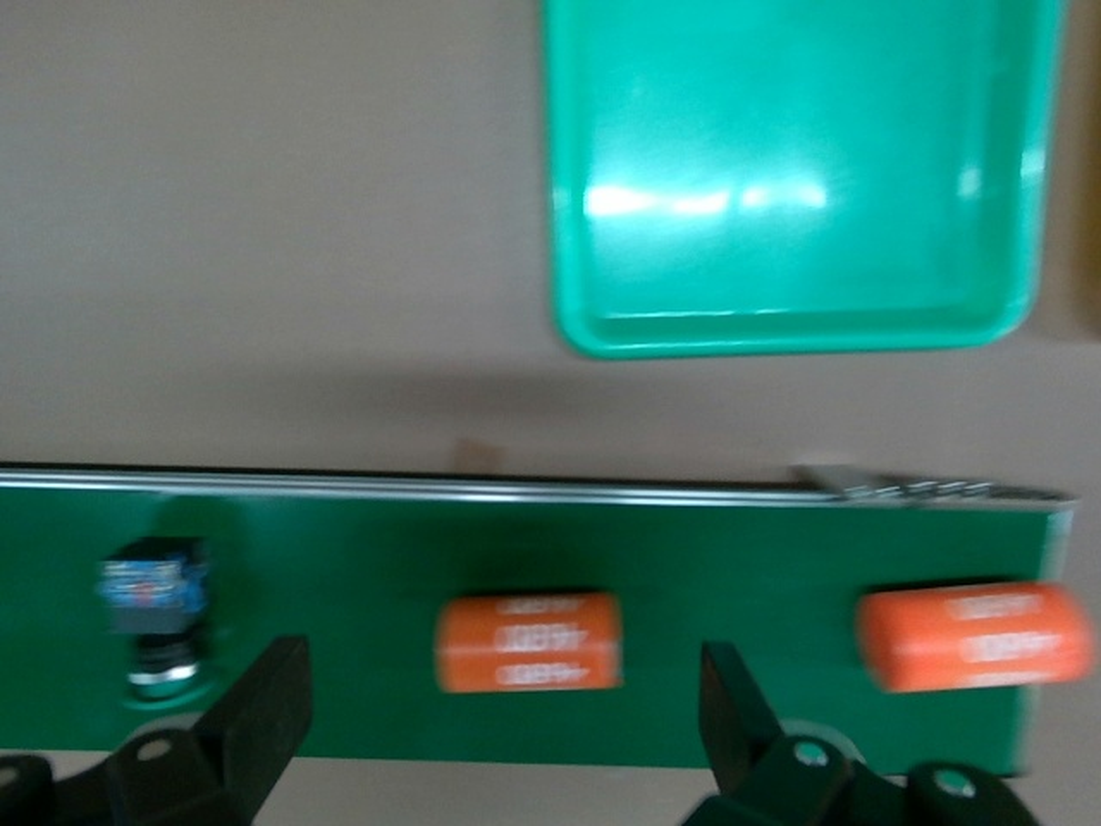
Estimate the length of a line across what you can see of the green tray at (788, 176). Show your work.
Physical size ~ 25.5 cm
Edge pixels: (551, 178), (1045, 178)
Size in the image = 1045 - 551 = 494 px
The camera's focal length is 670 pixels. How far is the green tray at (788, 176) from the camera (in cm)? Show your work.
Distance from the camera = focal length * physical size / size in the image = 670 * 25.5 / 494 = 34.6 cm
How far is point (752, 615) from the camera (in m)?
0.340
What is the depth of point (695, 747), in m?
0.353
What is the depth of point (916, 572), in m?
0.337
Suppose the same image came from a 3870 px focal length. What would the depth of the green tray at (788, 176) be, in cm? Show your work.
Distance from the camera = focal length * physical size / size in the image = 3870 * 25.5 / 494 = 199.8 cm
